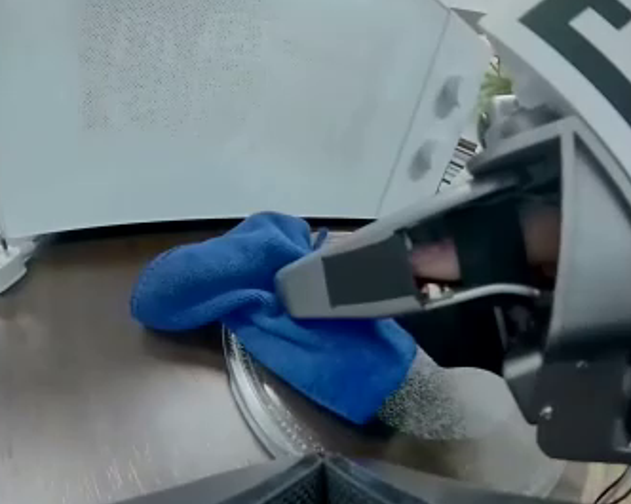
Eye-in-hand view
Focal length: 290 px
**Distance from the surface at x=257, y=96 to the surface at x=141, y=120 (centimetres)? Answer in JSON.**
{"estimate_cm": 8.4}

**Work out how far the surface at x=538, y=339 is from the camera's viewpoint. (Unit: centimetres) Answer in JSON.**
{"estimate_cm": 8.7}

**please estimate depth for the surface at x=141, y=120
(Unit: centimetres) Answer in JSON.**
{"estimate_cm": 17.5}

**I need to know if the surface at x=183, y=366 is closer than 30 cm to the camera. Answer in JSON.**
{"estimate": true}

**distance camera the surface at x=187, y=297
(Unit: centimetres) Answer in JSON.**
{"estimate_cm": 12.9}

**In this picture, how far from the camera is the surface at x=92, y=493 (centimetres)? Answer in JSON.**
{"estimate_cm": 6.7}

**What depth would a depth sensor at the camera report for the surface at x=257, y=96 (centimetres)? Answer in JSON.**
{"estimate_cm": 20.9}

